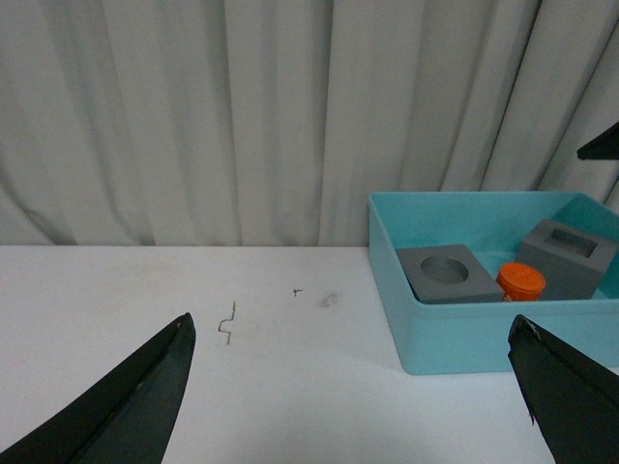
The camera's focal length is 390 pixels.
Distance from the fingertips to the box at x=441, y=338: 30 centimetres.
Projected onto the approach axis, the distance from the fingertips to the orange cylinder comes to 24 centimetres.
The lateral correction needed for the orange cylinder is to the right.
